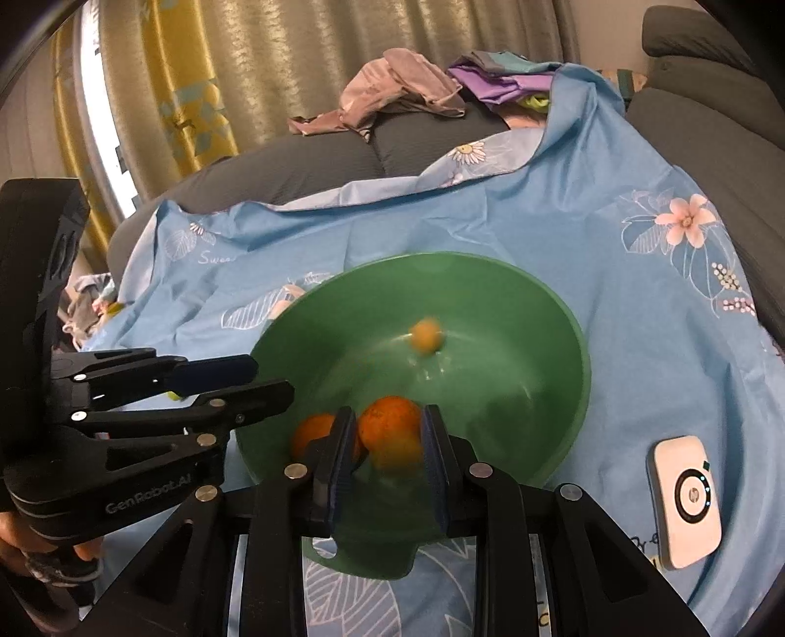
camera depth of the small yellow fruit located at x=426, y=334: 10 inches.
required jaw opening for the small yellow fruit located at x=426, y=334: 1 inch.
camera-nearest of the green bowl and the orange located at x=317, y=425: The orange.
